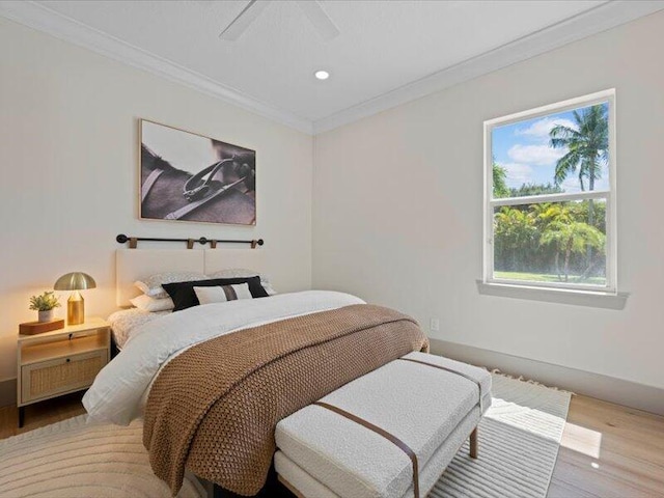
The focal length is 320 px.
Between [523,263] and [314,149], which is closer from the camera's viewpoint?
[523,263]

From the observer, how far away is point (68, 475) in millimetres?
1548

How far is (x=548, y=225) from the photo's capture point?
264cm

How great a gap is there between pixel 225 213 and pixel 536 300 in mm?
3064

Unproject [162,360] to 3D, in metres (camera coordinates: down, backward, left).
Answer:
(0.54, -1.52, 0.82)

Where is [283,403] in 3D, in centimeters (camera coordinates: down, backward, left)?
(62, -128, 20)

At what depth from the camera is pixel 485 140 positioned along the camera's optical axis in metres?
2.91

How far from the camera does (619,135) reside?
7.42ft

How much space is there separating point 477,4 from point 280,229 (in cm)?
287

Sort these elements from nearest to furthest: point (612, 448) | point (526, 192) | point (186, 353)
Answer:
point (186, 353), point (612, 448), point (526, 192)

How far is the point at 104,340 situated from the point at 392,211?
2.88 m

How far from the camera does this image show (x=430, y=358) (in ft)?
6.15

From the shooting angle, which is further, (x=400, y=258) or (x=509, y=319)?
(x=400, y=258)

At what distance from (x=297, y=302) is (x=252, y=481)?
47.3 inches

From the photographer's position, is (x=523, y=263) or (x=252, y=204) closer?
(x=523, y=263)

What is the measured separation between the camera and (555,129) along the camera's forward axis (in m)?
2.62

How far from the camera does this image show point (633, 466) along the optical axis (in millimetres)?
1637

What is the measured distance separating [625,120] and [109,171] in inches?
157

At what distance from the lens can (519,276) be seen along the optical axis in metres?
2.77

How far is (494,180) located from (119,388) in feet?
10.4

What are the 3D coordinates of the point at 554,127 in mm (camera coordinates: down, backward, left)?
(-1013, -2623, -1849)

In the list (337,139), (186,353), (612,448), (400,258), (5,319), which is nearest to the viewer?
(186,353)

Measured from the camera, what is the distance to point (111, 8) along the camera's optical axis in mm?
2277
